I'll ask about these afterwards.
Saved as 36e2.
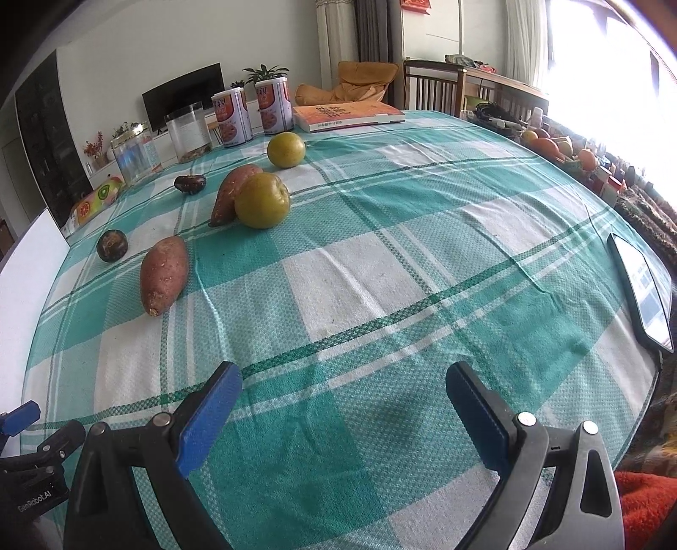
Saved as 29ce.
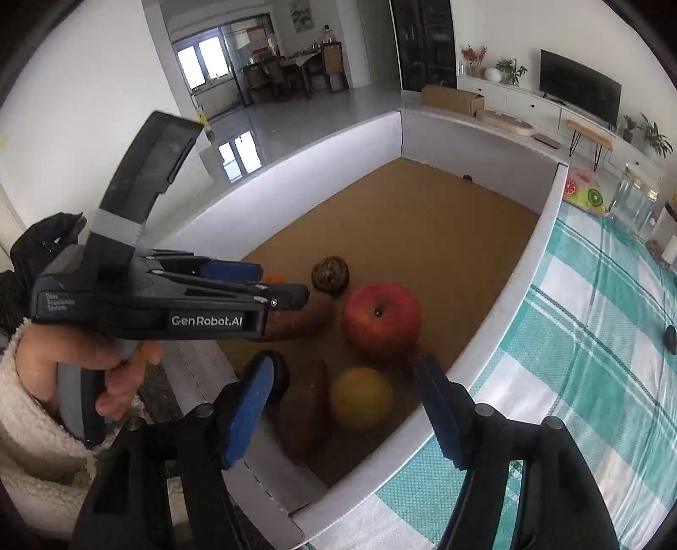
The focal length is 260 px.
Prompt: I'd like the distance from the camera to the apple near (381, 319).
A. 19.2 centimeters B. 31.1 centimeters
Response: A

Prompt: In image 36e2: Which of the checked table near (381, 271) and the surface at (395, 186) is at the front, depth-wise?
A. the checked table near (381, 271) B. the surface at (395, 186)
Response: A

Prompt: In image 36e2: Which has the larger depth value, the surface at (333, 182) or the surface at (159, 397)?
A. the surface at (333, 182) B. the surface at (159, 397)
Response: A

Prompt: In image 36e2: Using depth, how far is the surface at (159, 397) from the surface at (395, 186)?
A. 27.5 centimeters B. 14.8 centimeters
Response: A

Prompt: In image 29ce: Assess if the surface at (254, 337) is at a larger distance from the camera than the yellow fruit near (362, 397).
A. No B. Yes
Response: A

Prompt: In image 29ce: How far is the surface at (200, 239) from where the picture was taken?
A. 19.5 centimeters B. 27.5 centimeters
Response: B

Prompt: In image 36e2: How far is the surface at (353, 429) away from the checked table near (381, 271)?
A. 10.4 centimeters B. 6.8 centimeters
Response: A

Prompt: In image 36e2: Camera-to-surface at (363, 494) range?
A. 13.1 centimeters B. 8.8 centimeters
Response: B

